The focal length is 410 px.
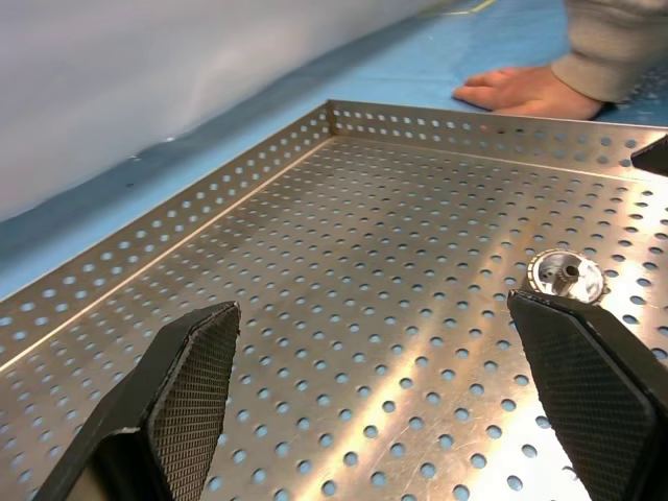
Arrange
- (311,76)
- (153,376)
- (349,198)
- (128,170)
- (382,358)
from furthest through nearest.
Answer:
(311,76) > (128,170) > (349,198) > (382,358) > (153,376)

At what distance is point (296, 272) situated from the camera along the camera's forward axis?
30.3 centimetres

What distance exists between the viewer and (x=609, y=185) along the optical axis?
1.017 feet

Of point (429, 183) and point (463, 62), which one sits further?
point (463, 62)

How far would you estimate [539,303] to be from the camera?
9.1 centimetres

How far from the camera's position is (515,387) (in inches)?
8.03

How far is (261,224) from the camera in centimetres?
35.8

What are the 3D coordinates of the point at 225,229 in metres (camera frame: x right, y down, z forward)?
(-0.094, -0.020, 0.362)

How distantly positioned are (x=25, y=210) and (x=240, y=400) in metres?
0.38

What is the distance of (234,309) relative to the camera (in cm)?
10.0

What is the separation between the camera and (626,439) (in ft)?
0.21

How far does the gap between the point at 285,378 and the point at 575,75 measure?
38.8 cm

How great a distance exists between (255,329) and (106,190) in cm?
29.8

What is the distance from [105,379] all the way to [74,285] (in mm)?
88

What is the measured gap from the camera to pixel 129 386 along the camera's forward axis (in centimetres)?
6.5

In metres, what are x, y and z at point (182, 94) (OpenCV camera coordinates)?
(-0.192, -0.201, 0.522)

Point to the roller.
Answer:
(564, 277)

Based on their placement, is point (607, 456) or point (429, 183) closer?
point (607, 456)
